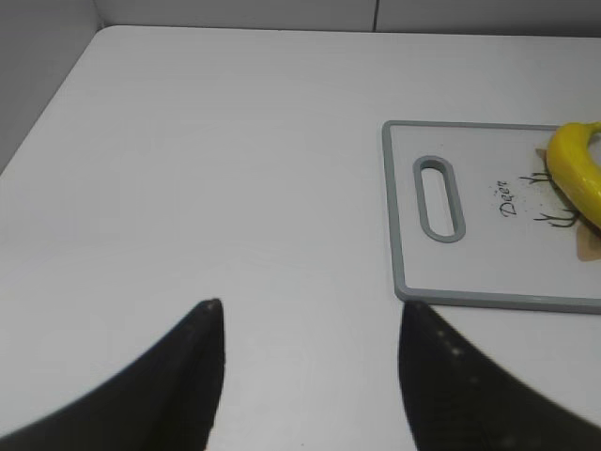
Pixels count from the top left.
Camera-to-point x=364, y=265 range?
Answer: roughly 40.3 cm
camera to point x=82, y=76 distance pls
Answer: roughly 58.6 cm
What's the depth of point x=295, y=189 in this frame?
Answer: roughly 46.1 cm
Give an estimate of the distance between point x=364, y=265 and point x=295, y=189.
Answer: roughly 10.9 cm
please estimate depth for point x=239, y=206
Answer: roughly 44.6 cm
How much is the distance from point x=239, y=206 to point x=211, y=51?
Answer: roughly 28.3 cm
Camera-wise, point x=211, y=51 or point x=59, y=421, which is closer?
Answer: point x=59, y=421
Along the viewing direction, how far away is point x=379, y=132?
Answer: roughly 51.5 cm
